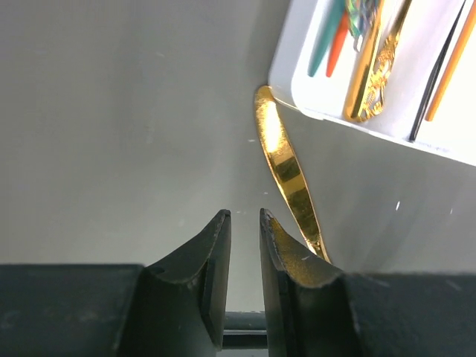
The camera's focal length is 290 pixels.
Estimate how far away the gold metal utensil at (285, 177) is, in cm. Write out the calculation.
Real span ≈ 1.9 cm
Edges: (276, 181), (301, 171)
Apparent span = √((301 − 276)² + (181 − 171)²) = 27 px
Distance from the camera = focal length × real span ÷ apparent span = 290 × 1.9 ÷ 27 = 20.4 cm
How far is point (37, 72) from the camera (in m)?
0.147
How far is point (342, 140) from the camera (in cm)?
20.5
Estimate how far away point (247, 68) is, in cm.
17.2
